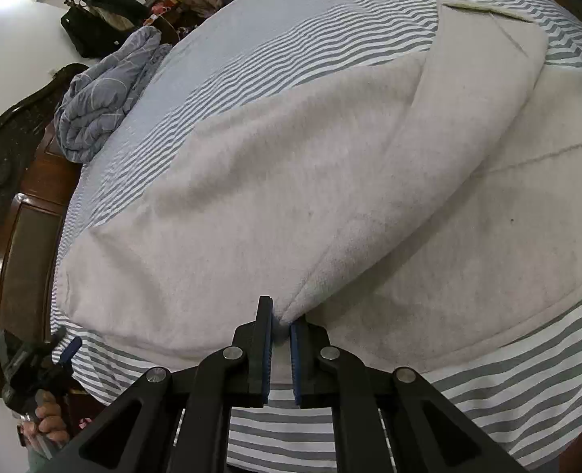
**Question:** What's the distance to the rolled grey blanket at <109, 101> from the camera position?
**Answer:** 25.7 inches

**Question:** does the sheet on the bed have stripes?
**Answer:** yes, it's striped

**Question:** Which one's nearer, the striped bed sheet at <262, 48> or point <330, 187>?
**Answer:** Point <330, 187>

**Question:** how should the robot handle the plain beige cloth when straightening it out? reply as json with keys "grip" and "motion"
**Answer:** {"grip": "pinch a fold or edge of the cloth without catching the sheet below", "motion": "lift a little, then pull slowly outward to smooth the folds"}

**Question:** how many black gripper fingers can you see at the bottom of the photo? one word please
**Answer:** two

